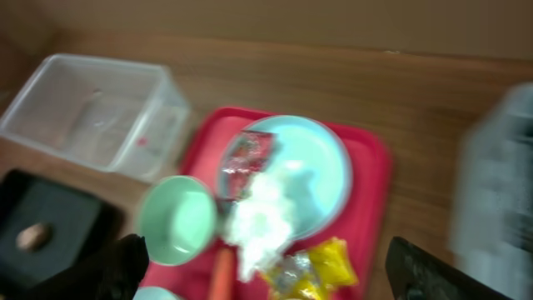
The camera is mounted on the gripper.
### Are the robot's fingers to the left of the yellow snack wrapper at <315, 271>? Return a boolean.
true

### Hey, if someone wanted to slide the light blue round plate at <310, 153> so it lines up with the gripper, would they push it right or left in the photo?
left

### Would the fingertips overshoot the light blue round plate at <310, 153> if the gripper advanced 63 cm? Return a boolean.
true

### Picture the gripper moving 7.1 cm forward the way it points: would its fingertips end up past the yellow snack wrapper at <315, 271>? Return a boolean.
false

